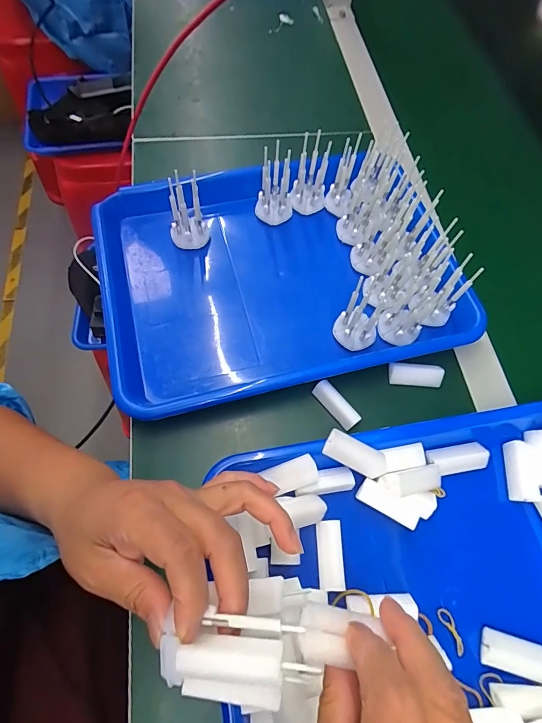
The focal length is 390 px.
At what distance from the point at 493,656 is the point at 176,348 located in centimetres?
32.8

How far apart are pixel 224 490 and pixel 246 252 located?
255mm

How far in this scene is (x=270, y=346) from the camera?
36.2 centimetres

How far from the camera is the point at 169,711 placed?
346 mm

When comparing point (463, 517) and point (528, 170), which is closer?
point (463, 517)

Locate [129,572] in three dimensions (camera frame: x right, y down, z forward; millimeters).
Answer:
(-72, 107, 199)

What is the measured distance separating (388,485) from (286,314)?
0.178 meters

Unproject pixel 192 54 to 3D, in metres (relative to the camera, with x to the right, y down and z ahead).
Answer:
(-0.107, -0.419, 0.534)

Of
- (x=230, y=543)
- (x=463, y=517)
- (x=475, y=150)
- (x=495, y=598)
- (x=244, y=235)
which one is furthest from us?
(x=475, y=150)

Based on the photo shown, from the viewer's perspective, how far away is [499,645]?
0.266m

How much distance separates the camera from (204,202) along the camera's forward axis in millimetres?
414

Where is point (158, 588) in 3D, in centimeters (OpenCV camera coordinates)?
(-5.6, 11.2, 19.4)

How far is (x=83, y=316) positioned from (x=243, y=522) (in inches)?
22.07

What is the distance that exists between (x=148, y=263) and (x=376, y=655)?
35.9 cm

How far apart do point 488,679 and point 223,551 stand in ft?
0.718

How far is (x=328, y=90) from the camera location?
0.618 meters

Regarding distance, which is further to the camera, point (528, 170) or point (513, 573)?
point (528, 170)

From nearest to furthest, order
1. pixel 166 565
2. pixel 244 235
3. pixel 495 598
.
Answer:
pixel 166 565
pixel 495 598
pixel 244 235

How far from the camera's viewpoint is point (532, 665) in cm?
26.1

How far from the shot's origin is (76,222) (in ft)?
3.103

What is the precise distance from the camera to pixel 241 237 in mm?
407

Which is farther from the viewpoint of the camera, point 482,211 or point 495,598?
point 482,211

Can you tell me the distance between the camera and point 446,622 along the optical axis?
27.2 centimetres
